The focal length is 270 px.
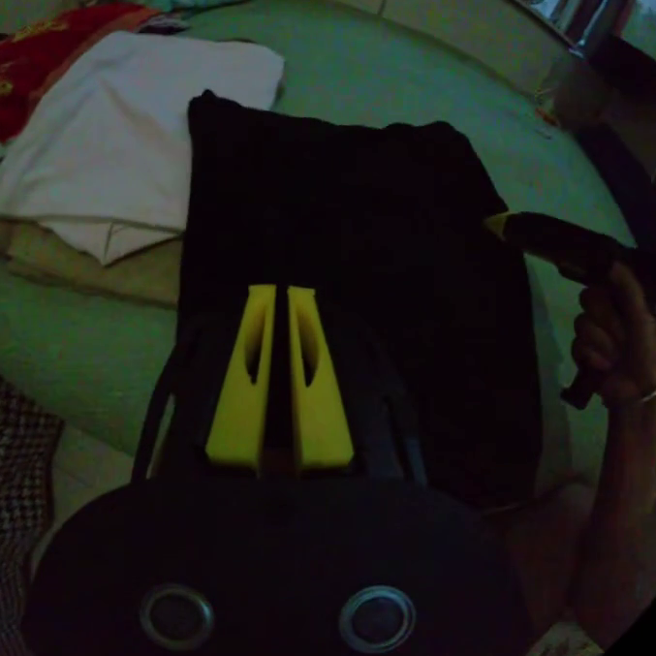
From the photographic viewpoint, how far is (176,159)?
25.1 cm

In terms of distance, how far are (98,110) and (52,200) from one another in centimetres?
15.3

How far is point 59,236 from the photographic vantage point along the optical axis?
21.5 centimetres

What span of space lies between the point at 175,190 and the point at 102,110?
0.675 feet

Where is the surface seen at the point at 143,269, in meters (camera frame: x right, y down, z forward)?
(-0.211, -0.065, 0.262)

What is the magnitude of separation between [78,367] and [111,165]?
0.264 meters

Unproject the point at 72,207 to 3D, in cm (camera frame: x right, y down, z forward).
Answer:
(-29.9, -14.0, 20.8)

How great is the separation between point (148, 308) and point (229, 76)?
40.4 centimetres

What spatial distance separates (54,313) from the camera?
0.776 feet

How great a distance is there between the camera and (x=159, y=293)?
271mm

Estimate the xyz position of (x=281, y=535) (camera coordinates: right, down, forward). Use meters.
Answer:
(-0.007, 0.041, 0.044)

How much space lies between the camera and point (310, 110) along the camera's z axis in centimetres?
42.4

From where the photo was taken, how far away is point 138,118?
0.766 feet

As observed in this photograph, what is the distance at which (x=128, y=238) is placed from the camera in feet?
0.792

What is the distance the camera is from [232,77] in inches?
12.28

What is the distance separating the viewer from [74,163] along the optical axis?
205 millimetres

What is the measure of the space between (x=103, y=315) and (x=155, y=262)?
9.8 cm

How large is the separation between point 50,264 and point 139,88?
0.956 ft
